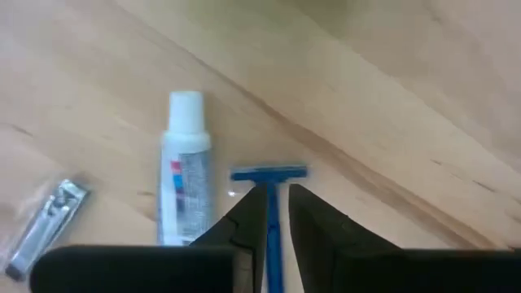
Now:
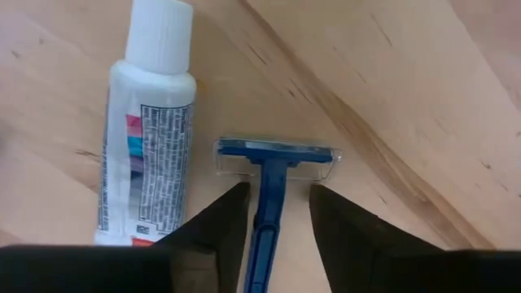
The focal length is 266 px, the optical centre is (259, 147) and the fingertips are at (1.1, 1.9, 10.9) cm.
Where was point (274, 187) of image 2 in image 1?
[271, 198]
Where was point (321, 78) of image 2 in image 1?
[290, 119]
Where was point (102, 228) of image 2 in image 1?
[160, 242]
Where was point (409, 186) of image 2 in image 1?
[378, 185]
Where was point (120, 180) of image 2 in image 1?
[170, 206]
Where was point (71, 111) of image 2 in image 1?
[137, 167]
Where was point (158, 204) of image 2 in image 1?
[195, 221]
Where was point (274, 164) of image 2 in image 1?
[270, 182]
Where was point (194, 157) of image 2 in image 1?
[216, 185]
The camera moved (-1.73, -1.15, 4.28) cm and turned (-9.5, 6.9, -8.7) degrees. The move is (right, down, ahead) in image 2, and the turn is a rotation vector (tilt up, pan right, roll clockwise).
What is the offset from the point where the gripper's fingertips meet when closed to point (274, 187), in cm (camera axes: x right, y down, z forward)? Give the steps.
Match in image 1: (271, 198)
Lens distortion: small
Corrected for the turn = (271, 198) rotated by (9.5, -6.9, 8.7) degrees = (235, 152)
Shift in x = 235 - 274 = -39 px
Pixels from centre = 235 - 259 = -24 px
Depth = (focal length * move right - pixels from centre * move ahead) / shift = (266 * (-1.73) - (-24) * 4.28) / (-39) = (-460.18 - (-102.72)) / (-39) = -357.46 / (-39) = 9.2 cm
Right of the camera = (x - centre x) * depth / focal length = (274 - 259) * 9.2 / 266 = 0.5 cm
Down from the camera = (y - centre y) * depth / focal length = (187 - 147) * 9.2 / 266 = 1.4 cm
From the fingertips = (right, down, depth) - fingertips = (0.5, 1.4, 9.2) - (1.1, 1.9, 10.9) = (-0.6, -0.5, -1.7) cm
Between the fingers? maybe
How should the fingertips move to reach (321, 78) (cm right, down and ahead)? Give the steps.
Match in image 1: (290, 119)
Lens distortion: small
Corrected for the turn = (290, 119) rotated by (9.5, -6.9, 8.7) degrees = (266, 76)
Shift in x = 266 - 321 = -55 px
Pixels from centre = 266 - 259 = 7 px
Depth = (focal length * move right - pixels from centre * move ahead) / shift = (266 * (-1.73) - 7 * 4.28) / (-55) = (-460.18 - 29.96) / (-55) = -490.14 / (-55) = 8.9 cm
Right of the camera = (x - centre x) * depth / focal length = (321 - 259) * 8.9 / 266 = 2.1 cm
Down from the camera = (y - centre y) * depth / focal length = (78 - 147) * 8.9 / 266 = -2.3 cm
From the fingertips = (right, down, depth) - fingertips = (2.1, -2.3, 8.9) - (1.1, 1.9, 10.9) = (1.0, -4.2, -2.0) cm
Between the fingers? no
